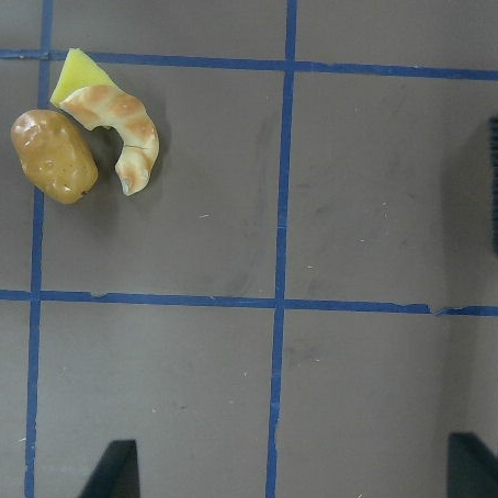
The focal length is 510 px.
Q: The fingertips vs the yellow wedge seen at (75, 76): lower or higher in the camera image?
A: lower
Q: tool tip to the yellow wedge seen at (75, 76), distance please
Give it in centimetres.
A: 42.0 centimetres
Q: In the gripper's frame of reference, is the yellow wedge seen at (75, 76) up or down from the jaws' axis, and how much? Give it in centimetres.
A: 19.8 centimetres up
